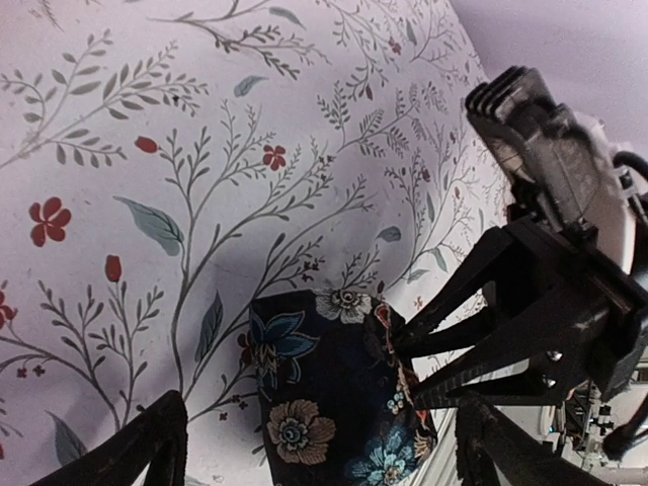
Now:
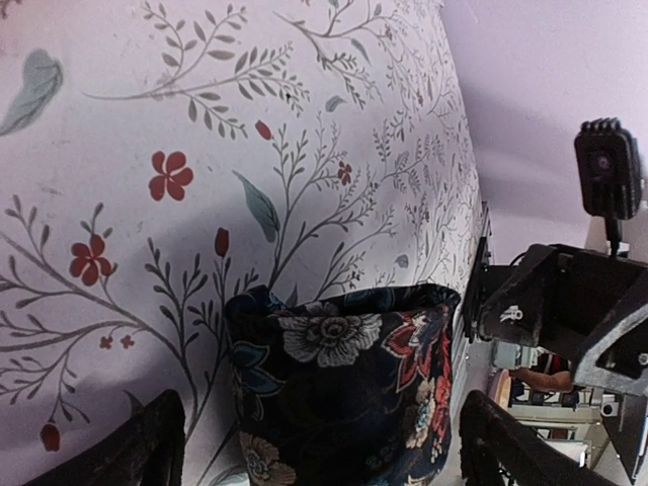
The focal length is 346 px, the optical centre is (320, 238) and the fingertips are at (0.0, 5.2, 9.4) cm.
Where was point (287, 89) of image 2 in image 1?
[173, 92]
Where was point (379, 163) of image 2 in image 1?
[332, 132]
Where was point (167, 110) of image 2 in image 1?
[36, 164]
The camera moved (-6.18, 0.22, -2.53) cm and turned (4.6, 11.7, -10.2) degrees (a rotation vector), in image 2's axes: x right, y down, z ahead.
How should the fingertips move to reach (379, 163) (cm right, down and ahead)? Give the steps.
Same point in image 1: (332, 132)
Lens distortion: small
Corrected for the turn = (332, 132) rotated by (-4.6, -11.7, 10.2) degrees = (278, 158)
Disparity in x = 278 - 379 = -101 px
Pixels from centre = 278 - 320 = -42 px
Depth = (focal length * move right - pixels from centre * move ahead) / disparity = (346 * (-6.18) - (-42) * (-2.53)) / (-101) = (-2138.28 - 106.26) / (-101) = -2244.54 / (-101) = 22.2 cm
Right of the camera = (x - centre x) * depth / focal length = (379 - 320) * 22.2 / 346 = 3.8 cm
Down from the camera = (y - centre y) * depth / focal length = (163 - 238) * 22.2 / 346 = -4.8 cm
Offset = (right, down, depth) - fingertips = (3.8, -4.8, 22.2) - (0.0, 5.2, 9.4) = (3.8, -10.0, 12.8) cm
Would closing now pinch that exact spot? no
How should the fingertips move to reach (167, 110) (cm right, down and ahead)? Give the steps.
Same point in image 1: (36, 164)
Lens distortion: too large to triangulate
Depth: about 9.7 cm
Right of the camera: about -4.8 cm
Down from the camera: about -4.0 cm
Offset = (right, down, depth) - fingertips = (-4.8, -4.0, 9.7) - (0.0, 5.2, 9.4) = (-4.8, -9.2, 0.3) cm
Would closing now pinch that exact spot? no
